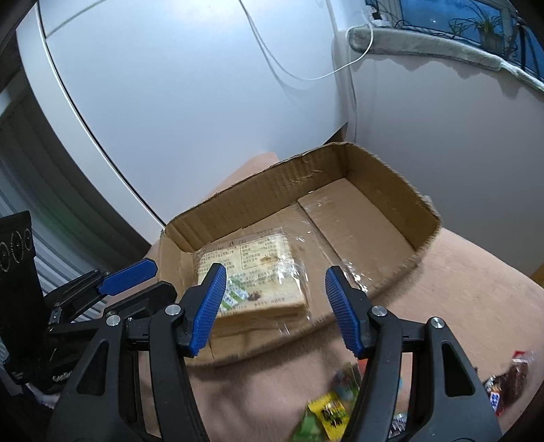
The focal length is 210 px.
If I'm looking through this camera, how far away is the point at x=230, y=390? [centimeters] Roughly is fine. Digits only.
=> 16
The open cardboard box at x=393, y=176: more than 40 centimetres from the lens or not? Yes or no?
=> No.
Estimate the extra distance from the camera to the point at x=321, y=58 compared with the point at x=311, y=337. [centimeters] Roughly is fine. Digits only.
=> 24
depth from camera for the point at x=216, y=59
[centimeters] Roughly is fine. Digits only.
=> 26
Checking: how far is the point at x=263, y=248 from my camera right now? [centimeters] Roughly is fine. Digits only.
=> 21
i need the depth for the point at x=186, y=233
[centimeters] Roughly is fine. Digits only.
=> 26
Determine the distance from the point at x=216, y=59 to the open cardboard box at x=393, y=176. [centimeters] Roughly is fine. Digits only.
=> 31
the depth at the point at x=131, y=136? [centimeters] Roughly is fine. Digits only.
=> 23
